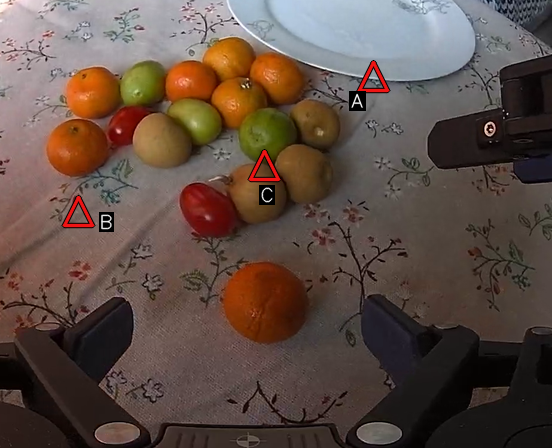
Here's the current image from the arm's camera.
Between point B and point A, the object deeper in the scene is point A.
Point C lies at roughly 0.21 metres from the camera.
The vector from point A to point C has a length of 0.11 metres.
